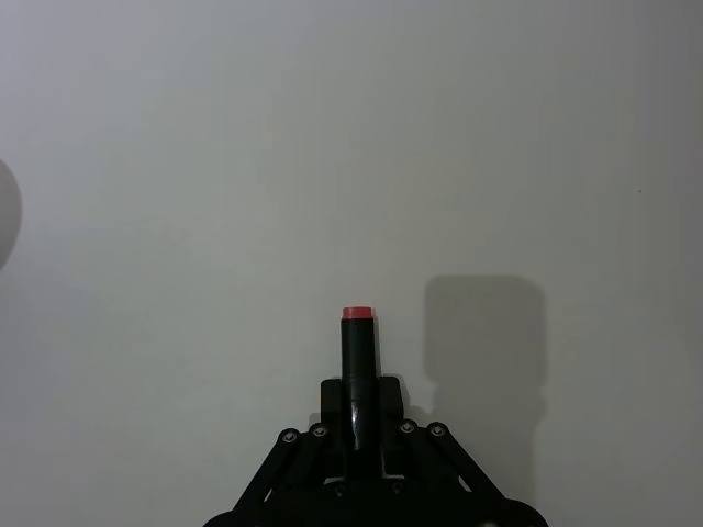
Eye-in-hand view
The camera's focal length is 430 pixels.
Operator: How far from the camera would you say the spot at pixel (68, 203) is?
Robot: 19.7 cm.
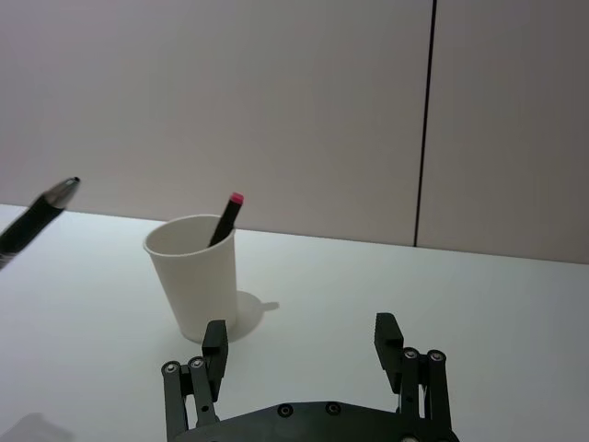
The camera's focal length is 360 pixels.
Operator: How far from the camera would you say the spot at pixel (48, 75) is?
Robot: 58.2 cm.
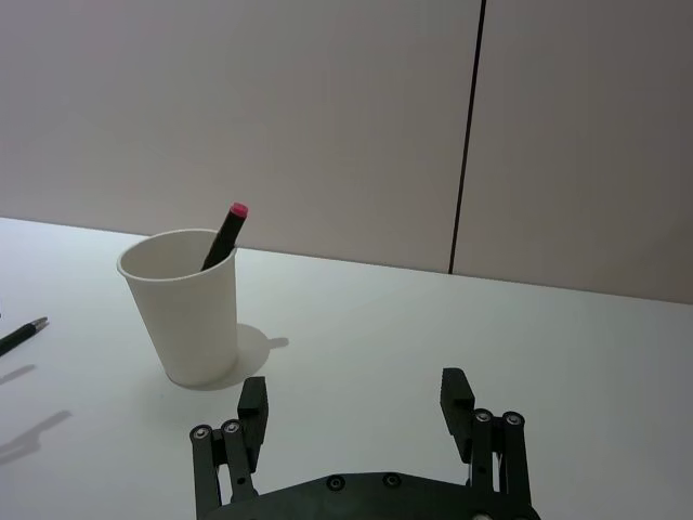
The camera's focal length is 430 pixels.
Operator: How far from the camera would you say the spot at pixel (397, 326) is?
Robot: 41.9 cm.
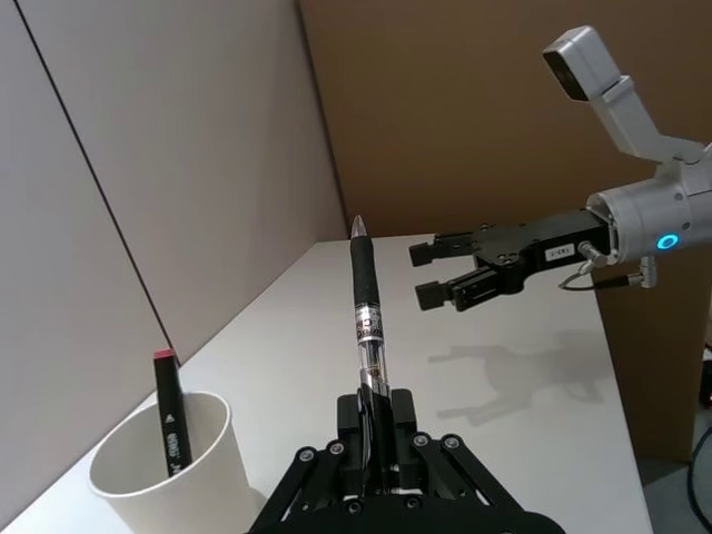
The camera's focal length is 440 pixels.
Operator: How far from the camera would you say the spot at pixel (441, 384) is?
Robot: 42.8 cm.
